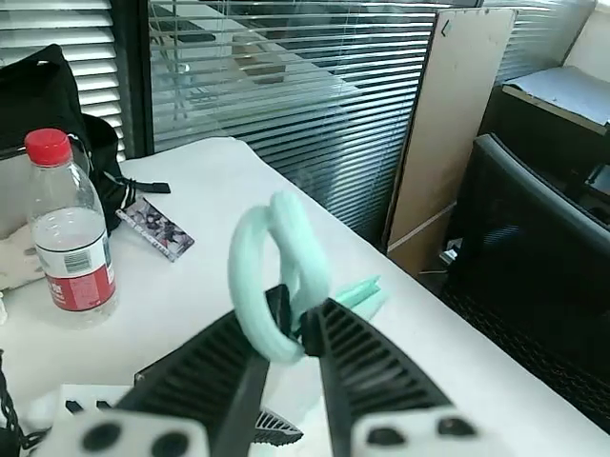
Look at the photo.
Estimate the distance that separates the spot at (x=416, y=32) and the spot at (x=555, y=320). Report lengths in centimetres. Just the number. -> 78.9
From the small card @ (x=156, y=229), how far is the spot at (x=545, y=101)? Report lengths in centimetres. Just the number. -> 137.0
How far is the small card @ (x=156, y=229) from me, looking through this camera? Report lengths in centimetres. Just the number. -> 57.2
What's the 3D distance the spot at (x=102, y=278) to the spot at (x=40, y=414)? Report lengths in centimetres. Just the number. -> 13.3
